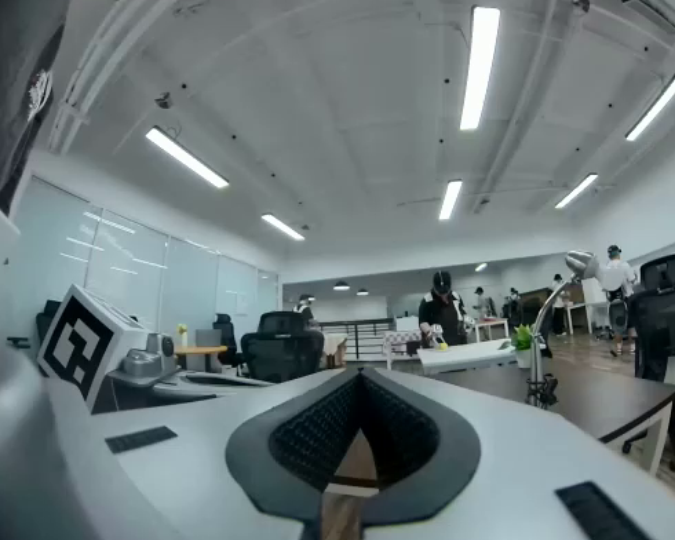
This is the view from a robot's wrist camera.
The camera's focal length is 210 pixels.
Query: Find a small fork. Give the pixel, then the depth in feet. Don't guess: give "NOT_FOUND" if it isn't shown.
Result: NOT_FOUND
